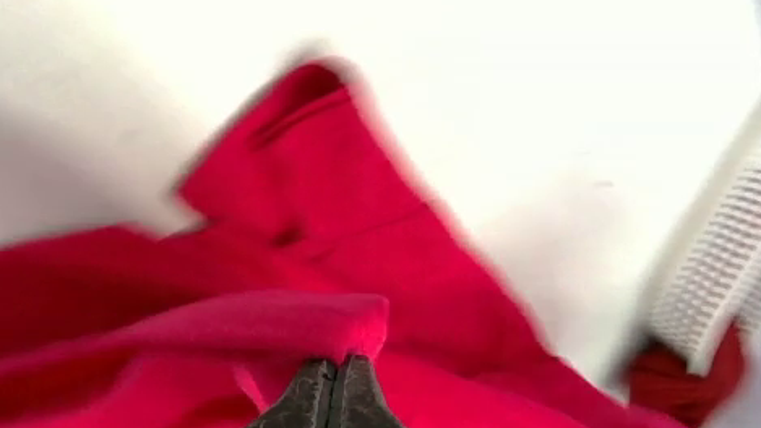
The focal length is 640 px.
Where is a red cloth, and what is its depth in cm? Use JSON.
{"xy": [662, 386], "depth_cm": 72.7}
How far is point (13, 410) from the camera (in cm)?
25.6
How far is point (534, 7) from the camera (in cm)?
37.9
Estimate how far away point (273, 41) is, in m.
0.280
